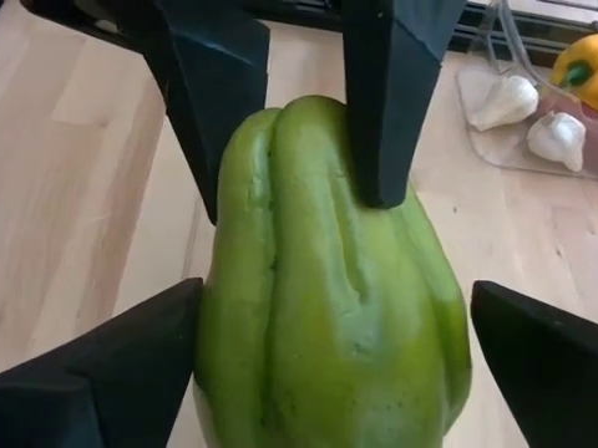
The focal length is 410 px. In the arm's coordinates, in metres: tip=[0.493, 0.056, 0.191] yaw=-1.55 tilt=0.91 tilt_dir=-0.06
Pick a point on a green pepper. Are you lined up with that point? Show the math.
Green pepper: pixel (334, 362)
Where the gripper would land if lowered straight down: (346, 294)
Offset right in the image: about -0.007 m
Offset up in the image: about -0.023 m
Image right, in the arm's axes = (cos(yaw), sin(yaw)) = (cos(-1.55), sin(-1.55)) = (0.021, -1.000)
Image up, in the arm's axes = (-sin(yaw), cos(yaw)) = (1.000, 0.021)
Move = offset right * image right + offset up * image up = -0.007 * (0.021, -1.000) + (-0.023) * (1.000, 0.021) = (-0.023, 0.007) m
Goal = tip + move = (0.493, 0.056) + (-0.023, 0.007) = (0.470, 0.063) m
Distance to move = sqrt((-0.023)^2 + 0.007^2) = 0.024 m
Lined up (within 0.02 m)? 0.024 >= 0.02, so no
